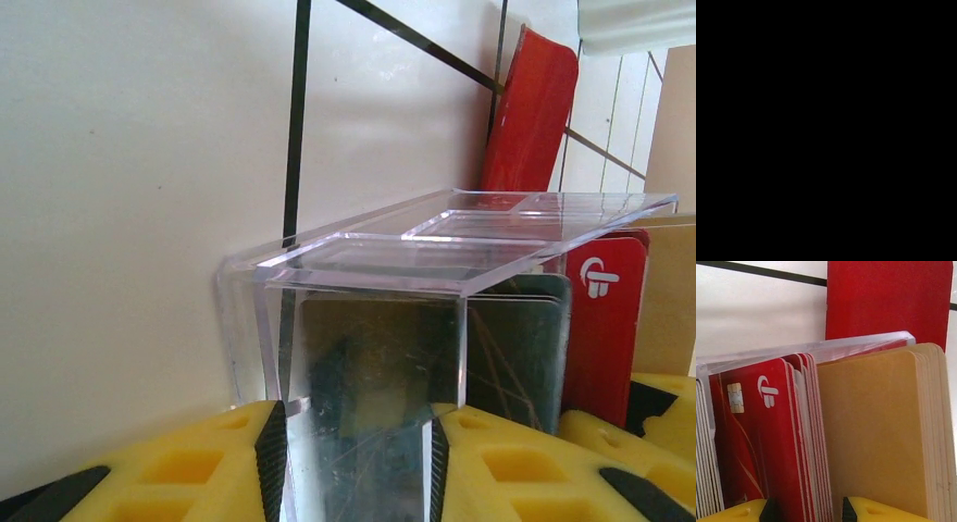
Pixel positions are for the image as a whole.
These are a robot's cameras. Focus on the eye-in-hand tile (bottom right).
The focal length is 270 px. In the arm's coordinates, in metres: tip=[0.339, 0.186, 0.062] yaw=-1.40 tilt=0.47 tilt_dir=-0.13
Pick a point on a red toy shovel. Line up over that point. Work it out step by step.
Red toy shovel: at (887, 295)
Going straight down, the gripper lands at: (807, 512)
Error right in the picture ≈ 0.047 m
Error up in the picture ≈ 0.092 m
Picture right, in the arm's axes = (cos(yaw), sin(yaw)) = (cos(-1.40), sin(-1.40)) = (0.170, -0.985)
Picture up, in the arm's axes = (-sin(yaw), cos(yaw)) = (0.985, 0.170)
Move = error right × picture right + error up × picture up = 0.047 × (0.170, -0.985) + 0.092 × (0.985, 0.170) = (0.099, -0.031) m
New position = tip + move = (0.339, 0.186) + (0.099, -0.031) = (0.438, 0.155) m
Distance to move = √(0.099² + (-0.031)²) = 0.104 m
Already lined up (within 0.02 m)? 0.104 ≥ 0.02, so no
